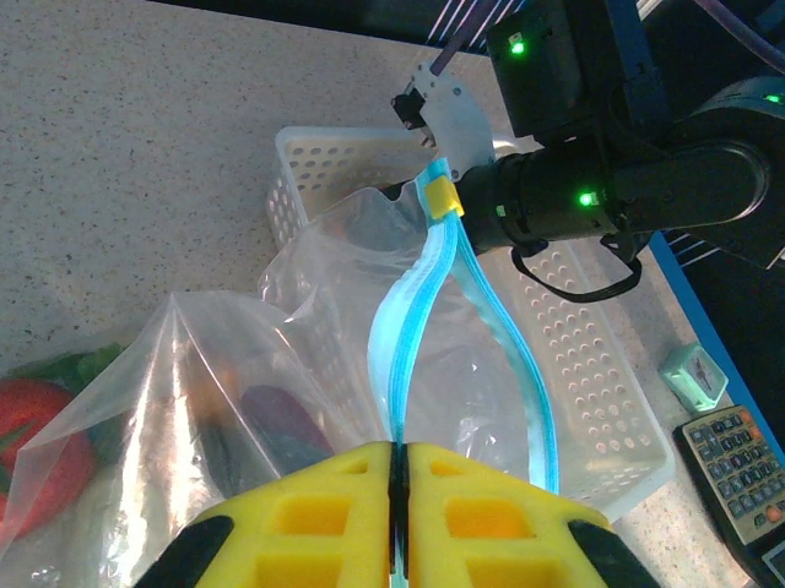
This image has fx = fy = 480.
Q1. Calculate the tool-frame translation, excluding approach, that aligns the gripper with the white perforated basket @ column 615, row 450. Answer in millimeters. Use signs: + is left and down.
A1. (-189, 239)

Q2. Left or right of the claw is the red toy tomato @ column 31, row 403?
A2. left

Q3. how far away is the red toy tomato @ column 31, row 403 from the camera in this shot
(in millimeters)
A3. 262

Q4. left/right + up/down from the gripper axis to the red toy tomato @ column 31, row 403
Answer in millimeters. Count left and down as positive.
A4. (204, 101)

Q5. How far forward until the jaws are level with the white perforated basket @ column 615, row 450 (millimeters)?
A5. 244

